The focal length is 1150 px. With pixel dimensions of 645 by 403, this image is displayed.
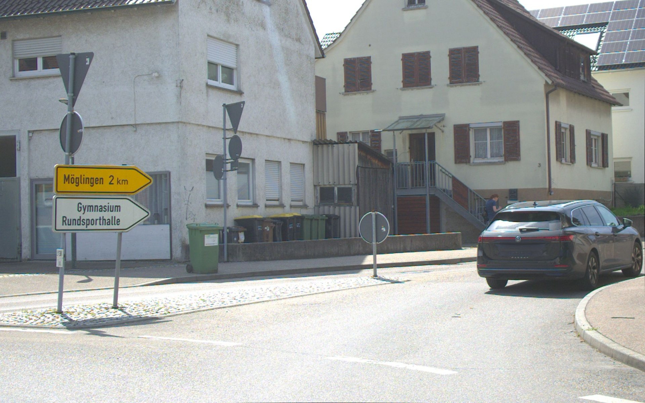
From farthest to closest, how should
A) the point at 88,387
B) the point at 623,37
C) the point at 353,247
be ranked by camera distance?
the point at 623,37
the point at 353,247
the point at 88,387

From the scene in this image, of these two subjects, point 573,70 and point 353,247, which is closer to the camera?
point 353,247

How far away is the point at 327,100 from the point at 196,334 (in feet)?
77.3

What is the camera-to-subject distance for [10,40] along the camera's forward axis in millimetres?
29696

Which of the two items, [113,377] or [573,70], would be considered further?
[573,70]

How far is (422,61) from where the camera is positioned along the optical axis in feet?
132

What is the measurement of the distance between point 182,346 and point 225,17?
60.3 ft

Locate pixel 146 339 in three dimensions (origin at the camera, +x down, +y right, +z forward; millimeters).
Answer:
(1626, -1997, 13246)

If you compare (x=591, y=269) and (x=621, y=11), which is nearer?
(x=591, y=269)

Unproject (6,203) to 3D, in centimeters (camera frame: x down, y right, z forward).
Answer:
(16, -811, 2972)

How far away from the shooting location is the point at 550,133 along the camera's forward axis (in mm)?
37939

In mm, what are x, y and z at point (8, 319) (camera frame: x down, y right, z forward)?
(1620, -4151, 15342)

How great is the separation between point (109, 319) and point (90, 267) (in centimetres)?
1092

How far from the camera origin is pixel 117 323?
15424mm

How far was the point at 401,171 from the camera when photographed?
39.2 meters

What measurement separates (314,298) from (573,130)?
2409cm

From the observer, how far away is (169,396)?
9.19 metres

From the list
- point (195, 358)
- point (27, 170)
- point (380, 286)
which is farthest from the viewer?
point (27, 170)

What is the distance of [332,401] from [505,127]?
1210 inches

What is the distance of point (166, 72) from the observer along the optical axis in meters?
28.0

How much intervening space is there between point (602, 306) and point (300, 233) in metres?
17.7

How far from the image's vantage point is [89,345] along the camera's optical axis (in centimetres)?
1266

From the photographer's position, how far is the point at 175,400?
8865 mm
